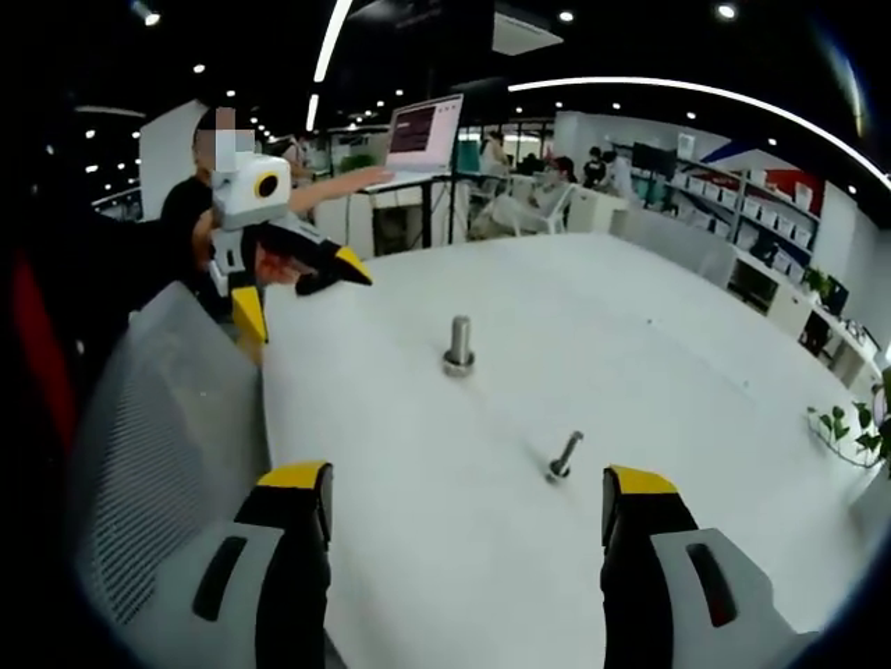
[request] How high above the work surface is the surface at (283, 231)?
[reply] 0.161 m.
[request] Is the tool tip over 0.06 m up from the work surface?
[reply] Yes.
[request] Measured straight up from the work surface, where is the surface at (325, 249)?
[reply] 0.137 m.
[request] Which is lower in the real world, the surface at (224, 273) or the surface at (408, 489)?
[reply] The surface at (408, 489).
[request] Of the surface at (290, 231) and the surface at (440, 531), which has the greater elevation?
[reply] The surface at (290, 231).
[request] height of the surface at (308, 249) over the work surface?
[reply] 0.139 m.
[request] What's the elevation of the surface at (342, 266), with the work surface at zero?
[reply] 0.120 m.
